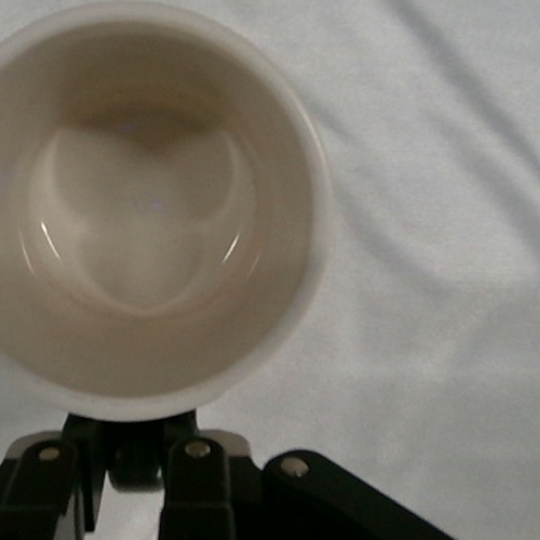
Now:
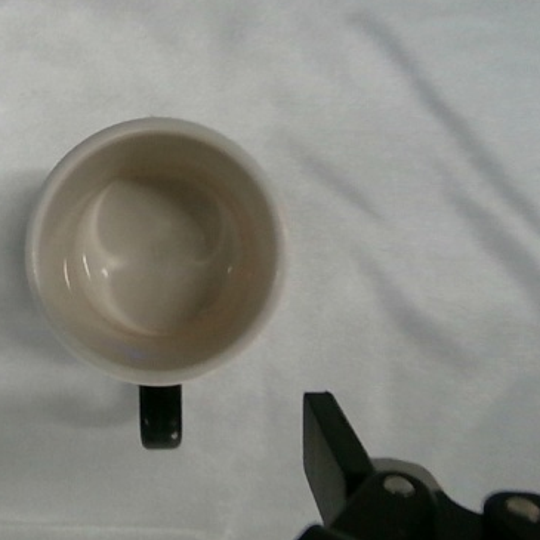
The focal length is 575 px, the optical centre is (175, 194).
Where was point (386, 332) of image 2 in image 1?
[355, 258]
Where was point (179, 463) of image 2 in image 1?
hidden
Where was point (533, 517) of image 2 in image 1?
on the gripper
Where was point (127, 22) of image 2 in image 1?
out of view
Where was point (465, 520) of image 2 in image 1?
on the gripper
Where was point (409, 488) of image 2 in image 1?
on the gripper
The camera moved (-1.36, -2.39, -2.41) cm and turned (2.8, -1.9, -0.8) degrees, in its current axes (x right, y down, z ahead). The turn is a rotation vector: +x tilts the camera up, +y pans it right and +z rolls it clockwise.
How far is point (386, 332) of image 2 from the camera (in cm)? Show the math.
Match in image 1: (355, 258)
Lens distortion: small
With the camera's turn undone = (355, 258) rotated by (-2.8, 1.9, 0.8) degrees = (376, 290)
Shift in y = 290 − 332 = -42 px
Pixels from centre = 290 − 194 = 96 px
Depth = (focal length × move down − pixels from centre × move ahead) / shift = (575 × (-2.39) − 96 × (-2.41)) / (-42) = (-1374.25 − (-231.36)) / (-42) = -1142.89 / (-42) = 27.2 cm
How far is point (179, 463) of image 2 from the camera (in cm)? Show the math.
Match in image 1: hidden, so can't triangulate
Estimated depth ≈ 26.4 cm
